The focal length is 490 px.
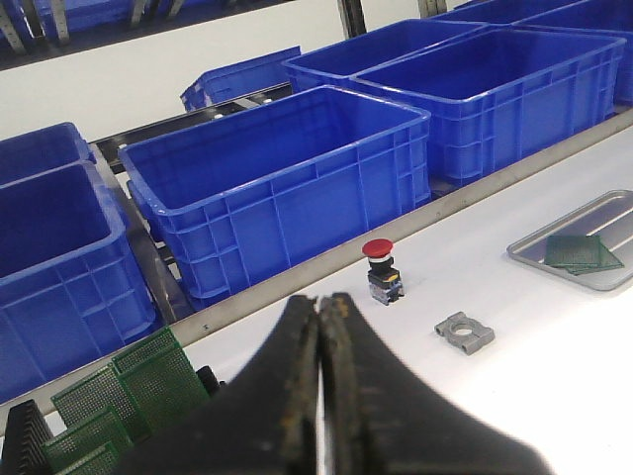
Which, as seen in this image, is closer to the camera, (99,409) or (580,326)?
(99,409)

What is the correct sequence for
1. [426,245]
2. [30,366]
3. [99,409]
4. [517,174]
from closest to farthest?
[99,409], [30,366], [426,245], [517,174]

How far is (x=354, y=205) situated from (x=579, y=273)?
29.8 centimetres

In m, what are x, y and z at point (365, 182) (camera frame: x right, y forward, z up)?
(0.069, 0.702, 0.050)

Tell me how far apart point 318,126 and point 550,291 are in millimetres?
528

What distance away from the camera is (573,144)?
895mm

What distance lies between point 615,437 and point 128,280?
1.653 ft

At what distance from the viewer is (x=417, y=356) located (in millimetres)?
520

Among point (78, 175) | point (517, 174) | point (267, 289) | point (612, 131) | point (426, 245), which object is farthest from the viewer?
point (612, 131)

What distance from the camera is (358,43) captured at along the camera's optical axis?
3.977ft

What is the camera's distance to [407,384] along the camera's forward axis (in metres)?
0.073

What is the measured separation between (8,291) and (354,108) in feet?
1.998

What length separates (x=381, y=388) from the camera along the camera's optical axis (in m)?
0.072

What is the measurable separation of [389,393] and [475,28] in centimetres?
119.8

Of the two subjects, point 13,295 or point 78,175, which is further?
point 78,175

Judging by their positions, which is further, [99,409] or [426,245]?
[426,245]

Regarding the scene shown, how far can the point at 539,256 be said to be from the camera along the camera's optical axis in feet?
2.077

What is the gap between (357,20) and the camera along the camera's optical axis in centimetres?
219.5

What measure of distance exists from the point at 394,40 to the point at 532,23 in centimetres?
33.5

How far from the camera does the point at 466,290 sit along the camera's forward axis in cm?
60.7

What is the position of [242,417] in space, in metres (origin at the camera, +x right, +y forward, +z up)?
(-0.010, 0.064, -0.026)

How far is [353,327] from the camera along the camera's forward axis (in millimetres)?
94

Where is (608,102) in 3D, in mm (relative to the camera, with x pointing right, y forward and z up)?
(543, 918, 214)
